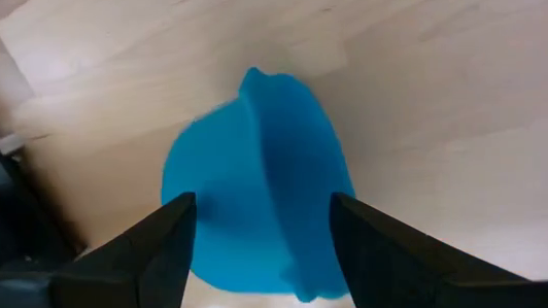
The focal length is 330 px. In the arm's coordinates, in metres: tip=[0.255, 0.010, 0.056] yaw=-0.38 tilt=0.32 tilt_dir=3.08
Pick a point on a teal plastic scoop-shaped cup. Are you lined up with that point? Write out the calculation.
Teal plastic scoop-shaped cup: at (252, 195)
Spot straight below the gripper: (261, 204)
Error right in the picture ≈ -0.003 m
Error up in the picture ≈ 0.003 m
Picture right, in the arm's axes = (cos(yaw), sin(yaw)) = (cos(-0.38), sin(-0.38)) = (0.929, -0.371)
Picture up, in the arm's axes = (-sin(yaw), cos(yaw)) = (0.371, 0.929)
Move = error right · picture right + error up · picture up = -0.003 · (0.929, -0.371) + 0.003 · (0.371, 0.929) = (-0.002, 0.004) m
Target = tip + move = (0.255, 0.010) + (-0.002, 0.004) = (0.253, 0.014) m
Length of the move = √((-0.002)² + 0.004²) = 0.004 m
Lined up (within 0.02 m)? 0.004 < 0.02, so yes
